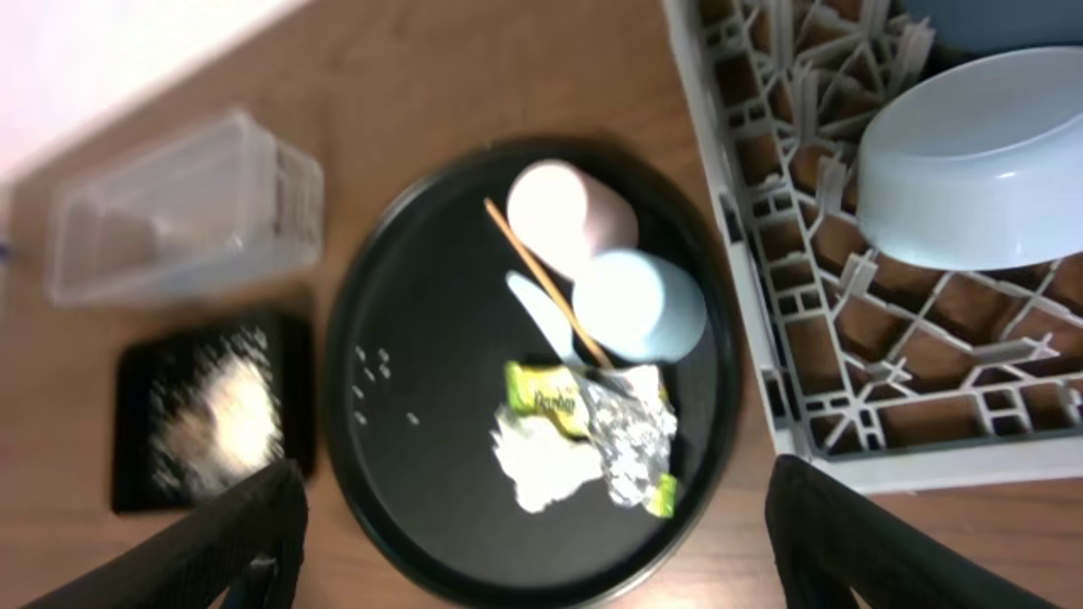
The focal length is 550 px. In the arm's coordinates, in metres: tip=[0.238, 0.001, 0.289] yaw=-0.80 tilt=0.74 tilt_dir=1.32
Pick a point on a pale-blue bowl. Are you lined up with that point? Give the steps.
Pale-blue bowl: pixel (980, 161)
Spot straight below the gripper: (735, 430)
Offset right in the picture ≈ 0.118 m
Offset up in the picture ≈ 0.118 m
Picture right, in the arm's axes = (cos(yaw), sin(yaw)) = (cos(-0.80), sin(-0.80)) = (0.697, -0.717)
Picture up, in the arm's axes = (-sin(yaw), cos(yaw)) = (0.717, 0.697)
Move = offset right × picture right + offset up × picture up = 0.118 × (0.697, -0.717) + 0.118 × (0.717, 0.697) = (0.167, -0.002) m
Target = tip + move = (0.238, 0.001) + (0.167, -0.002) = (0.405, -0.001) m
Length of the move = √(0.167² + (-0.002)²) = 0.167 m
Lined up (within 0.02 m)? 0.167 ≥ 0.02, so no
